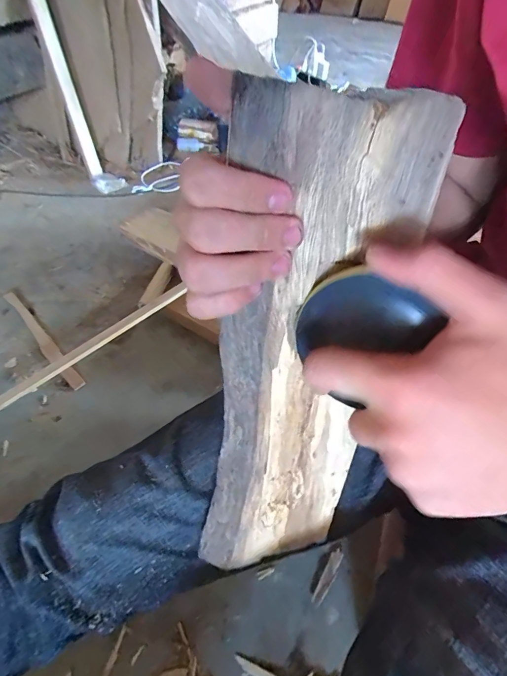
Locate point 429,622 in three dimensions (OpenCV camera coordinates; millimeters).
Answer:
(108, 175, 221)

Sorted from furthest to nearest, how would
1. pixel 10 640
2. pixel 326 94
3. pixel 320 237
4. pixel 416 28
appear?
pixel 10 640, pixel 416 28, pixel 320 237, pixel 326 94

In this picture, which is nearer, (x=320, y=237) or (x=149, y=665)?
(x=320, y=237)

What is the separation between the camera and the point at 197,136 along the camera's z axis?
116.3 cm

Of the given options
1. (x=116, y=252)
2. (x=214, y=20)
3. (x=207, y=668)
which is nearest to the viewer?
(x=207, y=668)

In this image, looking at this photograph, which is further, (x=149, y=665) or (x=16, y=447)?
(x=16, y=447)

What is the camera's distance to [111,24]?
869 millimetres

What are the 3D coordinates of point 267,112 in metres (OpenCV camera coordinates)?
(0.006, -0.099, 0.158)

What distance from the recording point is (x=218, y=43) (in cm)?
105.3

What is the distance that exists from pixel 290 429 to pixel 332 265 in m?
0.12

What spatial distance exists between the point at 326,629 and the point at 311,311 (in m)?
0.40

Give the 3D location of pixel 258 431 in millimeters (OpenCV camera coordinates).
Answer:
(3, 62, 239)

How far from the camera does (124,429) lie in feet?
1.90

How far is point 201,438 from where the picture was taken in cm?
32.9

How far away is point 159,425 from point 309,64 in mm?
1686

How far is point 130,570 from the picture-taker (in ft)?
1.00

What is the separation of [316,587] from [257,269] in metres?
0.42

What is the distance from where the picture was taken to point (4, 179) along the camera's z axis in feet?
3.51

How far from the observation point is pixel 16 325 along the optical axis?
0.72 metres

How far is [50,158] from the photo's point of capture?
1.15m

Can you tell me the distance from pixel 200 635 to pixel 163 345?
1.344ft

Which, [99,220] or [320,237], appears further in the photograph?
[99,220]

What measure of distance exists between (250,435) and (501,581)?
173 millimetres
